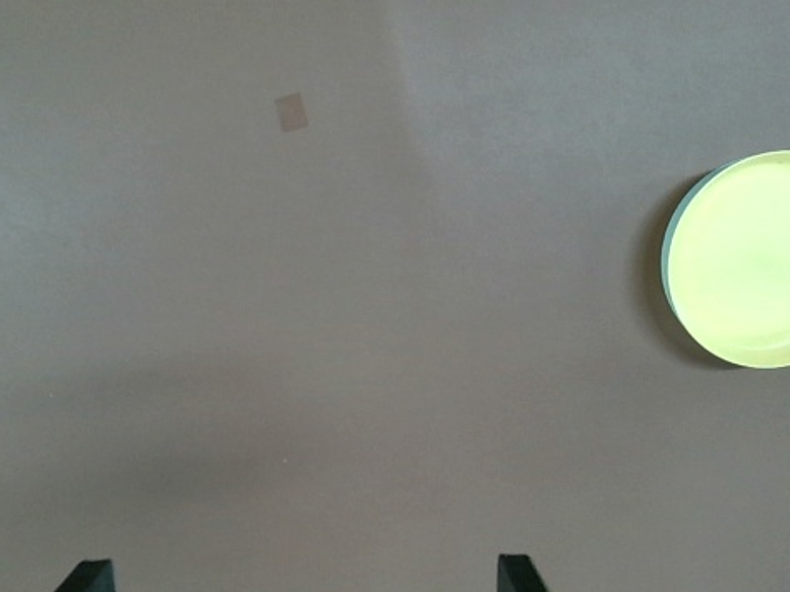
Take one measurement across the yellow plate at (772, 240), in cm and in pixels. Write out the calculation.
Actual size ≈ 19.2 cm
Opposite edges: (770, 152), (770, 367)
Apparent size = 367 - 152 = 215 px
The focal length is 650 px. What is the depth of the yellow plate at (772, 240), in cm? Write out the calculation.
Depth = focal length · actual size / apparent size = 650 · 19.2 / 215 = 58.0 cm
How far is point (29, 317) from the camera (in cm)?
59.6
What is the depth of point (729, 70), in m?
0.558
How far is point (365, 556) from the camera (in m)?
0.630
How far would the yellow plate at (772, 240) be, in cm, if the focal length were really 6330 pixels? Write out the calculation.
Depth = focal length · actual size / apparent size = 6330 · 19.2 / 215 = 565.3 cm
